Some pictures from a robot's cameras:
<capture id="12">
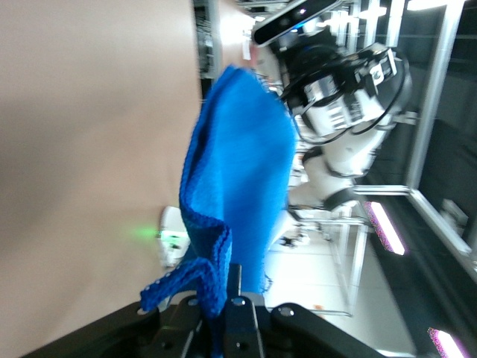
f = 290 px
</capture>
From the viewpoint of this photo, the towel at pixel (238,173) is 233 mm away.
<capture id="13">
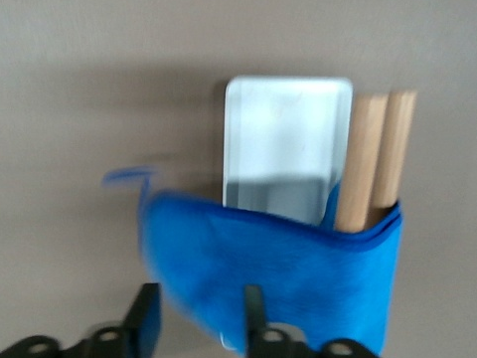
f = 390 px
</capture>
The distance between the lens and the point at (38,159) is 274 mm.
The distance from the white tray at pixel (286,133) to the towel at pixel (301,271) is 141 mm.
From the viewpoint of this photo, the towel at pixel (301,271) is 212 mm away.
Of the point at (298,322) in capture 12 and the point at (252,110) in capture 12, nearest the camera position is the point at (298,322) in capture 12.
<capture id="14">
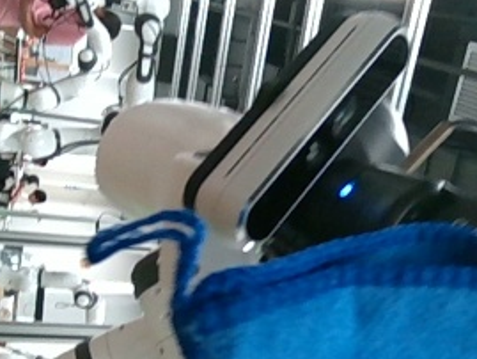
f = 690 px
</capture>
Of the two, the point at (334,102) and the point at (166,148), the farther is the point at (166,148).
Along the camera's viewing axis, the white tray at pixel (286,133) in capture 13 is 321 mm out.
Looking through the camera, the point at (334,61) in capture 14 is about 284 mm away.
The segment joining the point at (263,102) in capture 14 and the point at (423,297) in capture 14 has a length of 154 mm.
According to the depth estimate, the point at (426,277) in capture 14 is 154 mm from the camera.
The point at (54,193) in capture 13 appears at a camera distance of 283 mm.
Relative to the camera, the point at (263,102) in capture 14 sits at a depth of 293 mm.
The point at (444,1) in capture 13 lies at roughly 335 mm from the camera.
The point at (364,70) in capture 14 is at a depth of 277 mm.
